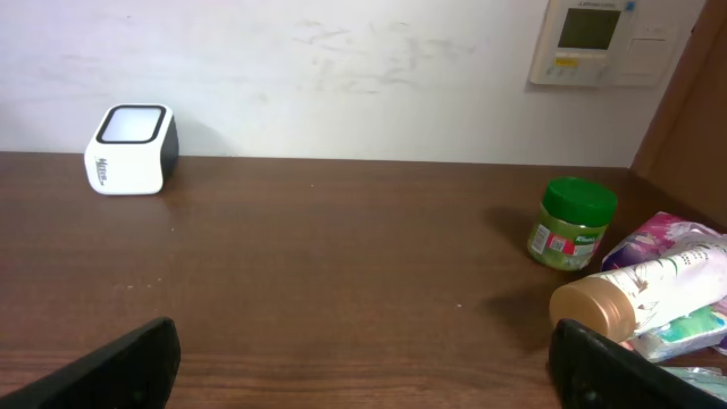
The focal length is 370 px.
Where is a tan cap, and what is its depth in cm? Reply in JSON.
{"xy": [588, 301], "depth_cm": 24.4}
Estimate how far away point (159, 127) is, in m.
0.50
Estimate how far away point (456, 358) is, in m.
0.29
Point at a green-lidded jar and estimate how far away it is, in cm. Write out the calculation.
Location: (579, 203)
Opposite edges: (553, 267), (588, 181)
Span in the image = √((588 - 553)² + (267 - 181)²) = 93 px
Real span ≈ 9.7 cm
Depth = focal length · real span / span in the image = 370 · 9.7 / 93 = 38.6 cm
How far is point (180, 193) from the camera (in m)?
0.49
